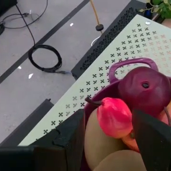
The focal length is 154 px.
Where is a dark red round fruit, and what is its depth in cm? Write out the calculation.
Pixel: (144, 90)
Edges: (122, 79), (168, 102)
Span in the image = √((168 − 122)² + (102 − 79)²) = 51 px
True span ≈ 4.1 cm
Distance from the camera = focal length × true span / span in the image = 154 × 4.1 / 51 = 12.4 cm
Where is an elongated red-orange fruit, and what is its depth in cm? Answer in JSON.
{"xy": [115, 116], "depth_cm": 10.6}
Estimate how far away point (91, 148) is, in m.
0.136
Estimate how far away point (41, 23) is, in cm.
179.4
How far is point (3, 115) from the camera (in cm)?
135.5
